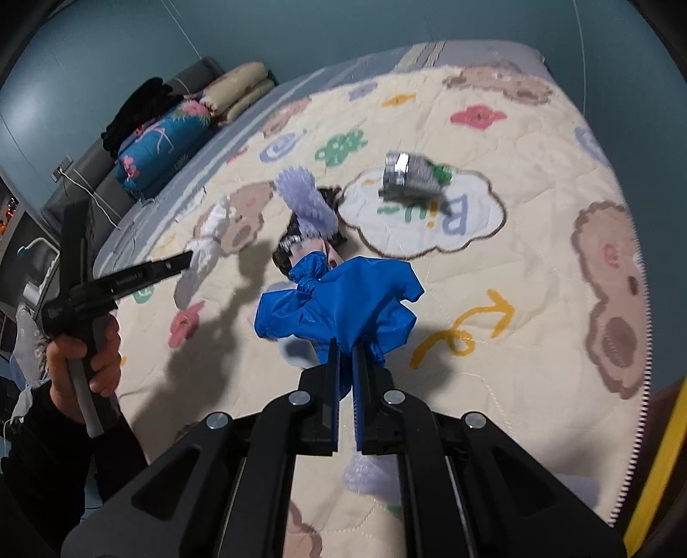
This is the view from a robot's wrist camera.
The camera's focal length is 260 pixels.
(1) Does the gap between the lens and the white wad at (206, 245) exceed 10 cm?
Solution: Yes
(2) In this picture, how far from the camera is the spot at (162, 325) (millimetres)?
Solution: 338
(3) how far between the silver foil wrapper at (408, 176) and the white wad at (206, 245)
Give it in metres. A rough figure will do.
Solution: 0.22
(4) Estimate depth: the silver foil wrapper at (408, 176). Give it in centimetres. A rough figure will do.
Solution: 24
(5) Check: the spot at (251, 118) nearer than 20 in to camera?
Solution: No
